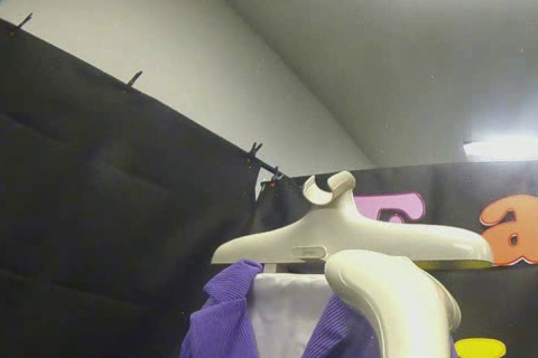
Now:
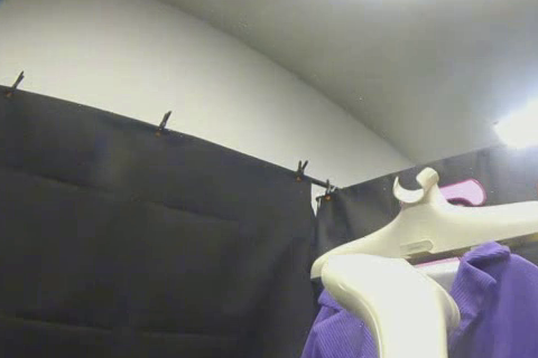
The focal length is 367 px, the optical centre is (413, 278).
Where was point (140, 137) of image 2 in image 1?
[106, 91]
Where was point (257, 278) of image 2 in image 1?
[178, 254]
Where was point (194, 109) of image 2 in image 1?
[165, 72]
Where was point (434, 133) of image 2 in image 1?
[399, 140]
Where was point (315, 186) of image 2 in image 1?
[263, 170]
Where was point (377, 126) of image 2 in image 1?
[347, 123]
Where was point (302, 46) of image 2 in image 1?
[298, 29]
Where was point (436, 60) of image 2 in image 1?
[424, 69]
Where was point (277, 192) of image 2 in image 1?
[224, 170]
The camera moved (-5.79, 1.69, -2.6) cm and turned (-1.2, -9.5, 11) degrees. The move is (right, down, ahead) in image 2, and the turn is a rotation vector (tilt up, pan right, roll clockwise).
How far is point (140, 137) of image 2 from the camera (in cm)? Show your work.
In image 1: (106, 91)
Lens distortion: too large to triangulate
Depth ≈ 79.0 cm
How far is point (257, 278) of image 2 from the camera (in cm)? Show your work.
In image 1: (178, 254)
Lens distortion: too large to triangulate
Depth ≈ 103.4 cm
